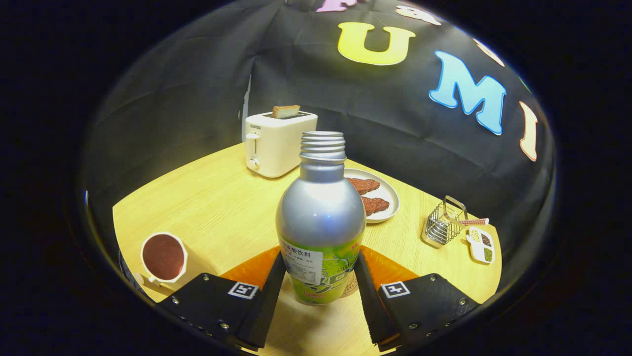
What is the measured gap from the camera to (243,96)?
0.752m

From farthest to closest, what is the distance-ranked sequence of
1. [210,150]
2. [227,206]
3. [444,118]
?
[210,150] > [444,118] > [227,206]

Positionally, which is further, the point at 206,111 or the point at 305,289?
the point at 206,111

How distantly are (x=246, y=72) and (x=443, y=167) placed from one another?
1.130 m

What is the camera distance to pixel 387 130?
1.676 feet

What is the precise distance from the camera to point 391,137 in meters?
0.516

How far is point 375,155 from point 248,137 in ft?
1.457

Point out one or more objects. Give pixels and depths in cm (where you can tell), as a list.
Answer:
- coaster (351, 286)
- desk (217, 207): 31.5 cm
- bottle (321, 222): 8.6 cm

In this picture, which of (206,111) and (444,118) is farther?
(206,111)

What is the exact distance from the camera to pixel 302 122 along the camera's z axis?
39.0 cm

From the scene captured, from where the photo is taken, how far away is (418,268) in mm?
240

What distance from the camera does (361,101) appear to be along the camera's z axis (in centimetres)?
50.6

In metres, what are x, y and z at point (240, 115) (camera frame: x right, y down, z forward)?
(-0.490, -0.482, 0.825)

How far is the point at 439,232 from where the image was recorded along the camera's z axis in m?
0.292

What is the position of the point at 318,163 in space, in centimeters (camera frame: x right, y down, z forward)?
(-0.1, -1.3, 8.8)

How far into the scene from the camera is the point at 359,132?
0.568 meters

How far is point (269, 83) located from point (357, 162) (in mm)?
644

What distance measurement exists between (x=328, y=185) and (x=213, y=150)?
0.983m
